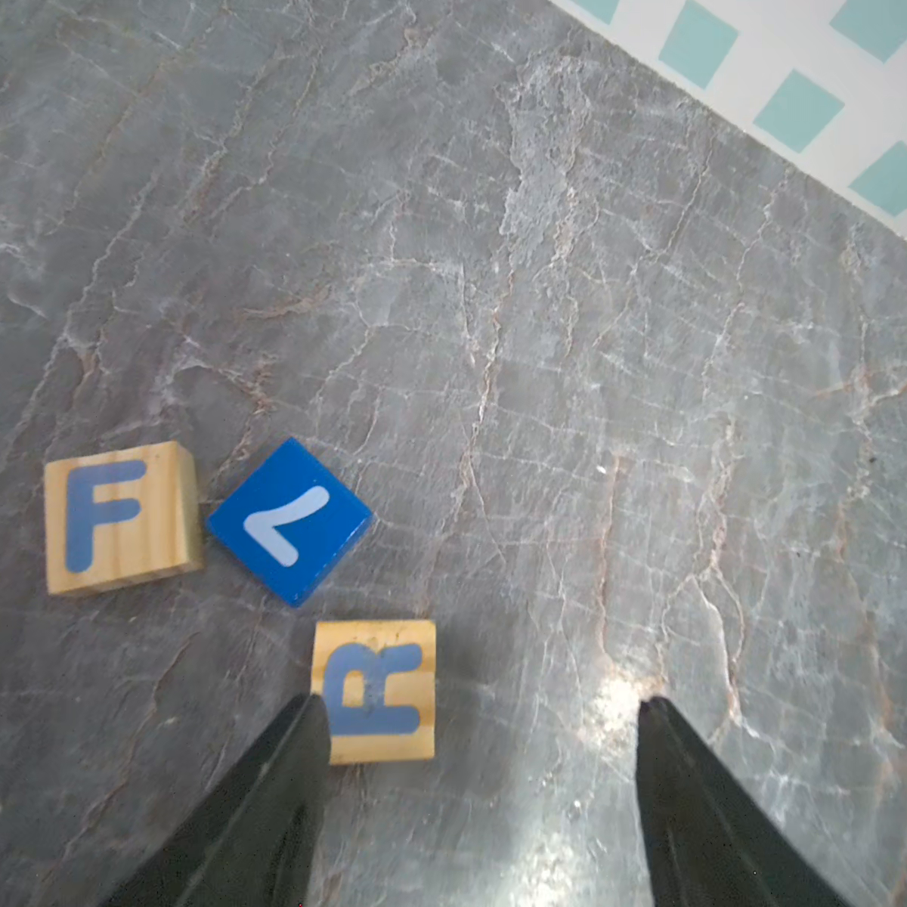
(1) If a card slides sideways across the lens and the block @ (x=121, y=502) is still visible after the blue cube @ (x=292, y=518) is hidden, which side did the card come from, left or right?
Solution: right
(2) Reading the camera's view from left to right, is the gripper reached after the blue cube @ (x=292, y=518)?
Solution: yes
